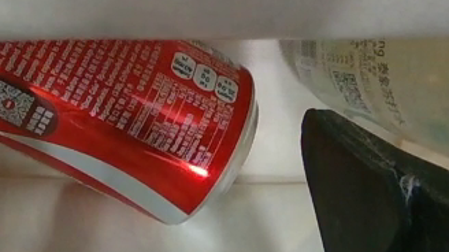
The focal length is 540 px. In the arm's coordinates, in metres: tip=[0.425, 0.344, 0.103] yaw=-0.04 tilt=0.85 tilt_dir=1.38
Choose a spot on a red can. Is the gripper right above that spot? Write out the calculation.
Red can: at (151, 122)
Where the gripper would land: (130, 106)
Error right in the image ≈ 0.006 m
Error up in the image ≈ -0.005 m
Image right, in the arm's axes = (cos(yaw), sin(yaw)) = (cos(-0.04), sin(-0.04)) = (0.999, -0.040)
Image up, in the arm's axes = (-sin(yaw), cos(yaw)) = (0.040, 0.999)
Move = error right * image right + error up * image up = 0.006 * (0.999, -0.040) + (-0.005) * (0.040, 0.999) = (0.006, -0.005) m
Target = tip + move = (0.425, 0.344) + (0.006, -0.005) = (0.431, 0.339) m
Distance to move = sqrt(0.006^2 + (-0.005)^2) = 0.008 m
Lined up (within 0.02 m)? 0.008 < 0.02, so yes
